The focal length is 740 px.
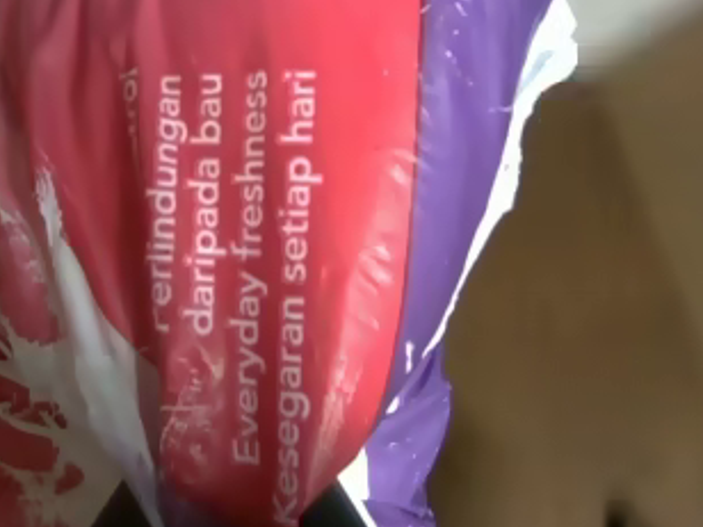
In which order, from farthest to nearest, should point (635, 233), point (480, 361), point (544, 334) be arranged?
point (635, 233) > point (544, 334) > point (480, 361)

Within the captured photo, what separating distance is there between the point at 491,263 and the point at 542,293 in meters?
0.072

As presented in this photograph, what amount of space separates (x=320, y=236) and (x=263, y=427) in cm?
1.8

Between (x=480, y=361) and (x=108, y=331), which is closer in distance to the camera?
(x=108, y=331)

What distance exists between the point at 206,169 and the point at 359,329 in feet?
0.065

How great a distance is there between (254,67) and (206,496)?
39mm

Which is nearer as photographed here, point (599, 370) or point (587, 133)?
point (599, 370)

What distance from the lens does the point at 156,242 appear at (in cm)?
6.6

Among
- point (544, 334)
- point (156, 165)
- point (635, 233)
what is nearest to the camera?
point (156, 165)

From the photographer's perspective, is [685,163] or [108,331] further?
[685,163]

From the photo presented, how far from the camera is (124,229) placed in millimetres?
68

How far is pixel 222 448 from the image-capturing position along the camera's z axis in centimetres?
6.7

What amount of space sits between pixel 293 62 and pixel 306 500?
3.9 cm

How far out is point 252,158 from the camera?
0.217 ft

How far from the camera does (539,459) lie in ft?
2.391

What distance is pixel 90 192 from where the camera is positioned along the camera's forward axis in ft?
0.223

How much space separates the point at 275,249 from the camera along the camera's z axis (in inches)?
2.62

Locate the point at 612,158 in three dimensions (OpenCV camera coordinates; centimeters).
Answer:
(32.4, -13.5, 100.5)

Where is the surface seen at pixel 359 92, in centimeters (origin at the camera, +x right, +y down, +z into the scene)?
(0.1, -1.6, 6.8)

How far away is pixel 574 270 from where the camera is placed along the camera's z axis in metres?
0.866

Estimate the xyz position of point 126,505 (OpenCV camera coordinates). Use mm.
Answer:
(-22, 24, 73)

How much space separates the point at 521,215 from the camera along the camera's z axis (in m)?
0.843
